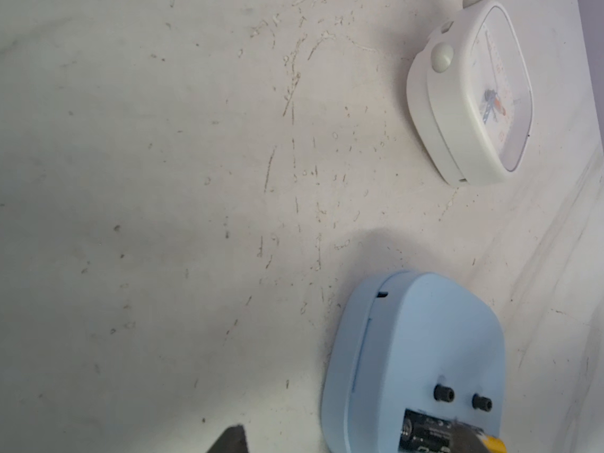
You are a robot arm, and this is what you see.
**Which would the camera see as farther away: the battery at (424, 440) or the surface at (485, 21)?**
the surface at (485, 21)

**What distance is there between the alarm at (430, 339) and the battery at (424, 440)?**
roughly 3.8 cm

**If you measured from the camera, would the surface at (376, 260) or the surface at (168, 41) be closer?**
the surface at (168, 41)

